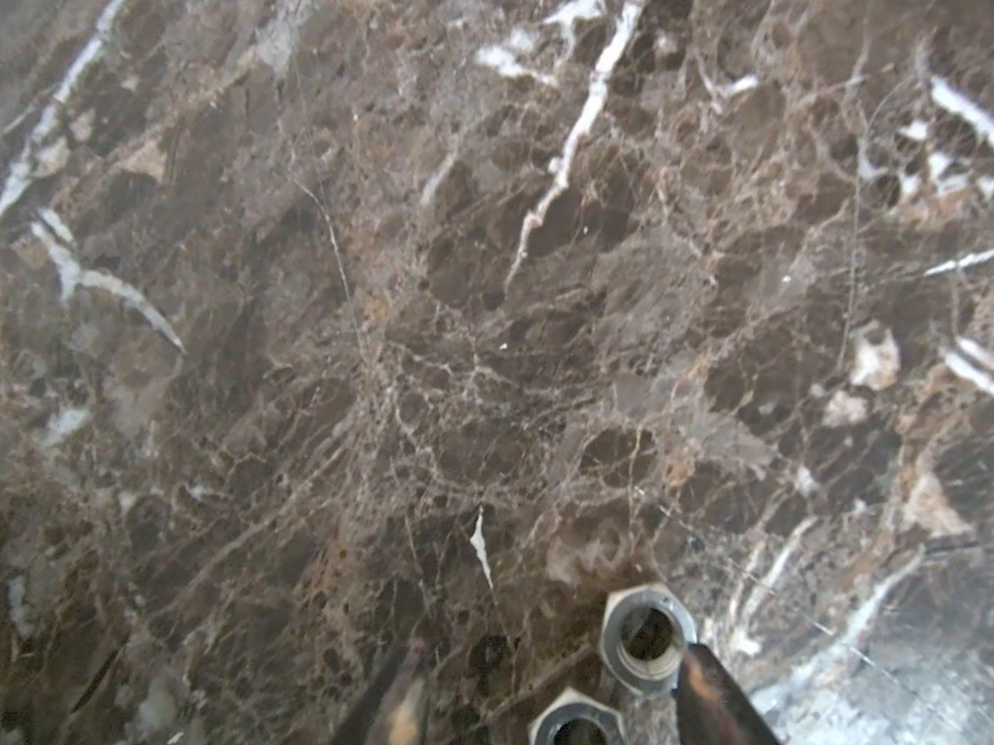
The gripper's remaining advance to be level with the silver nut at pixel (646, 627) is 1.8 centimetres.
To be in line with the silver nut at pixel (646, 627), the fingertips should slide 2.3 centimetres right.
